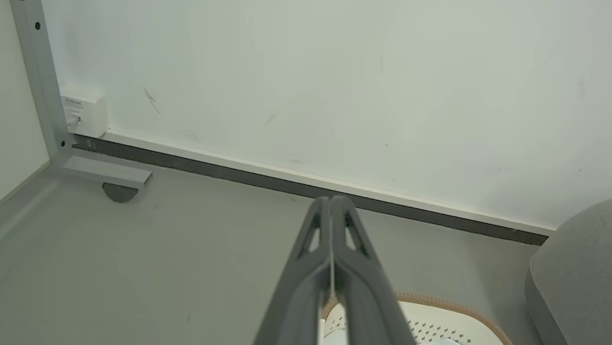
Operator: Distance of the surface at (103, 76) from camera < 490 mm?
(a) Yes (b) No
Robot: b
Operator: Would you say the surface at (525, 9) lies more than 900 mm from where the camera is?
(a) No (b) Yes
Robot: a
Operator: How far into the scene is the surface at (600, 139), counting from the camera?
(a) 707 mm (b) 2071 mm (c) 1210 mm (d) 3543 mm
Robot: a
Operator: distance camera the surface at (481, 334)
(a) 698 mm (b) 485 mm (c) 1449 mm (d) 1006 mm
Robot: b
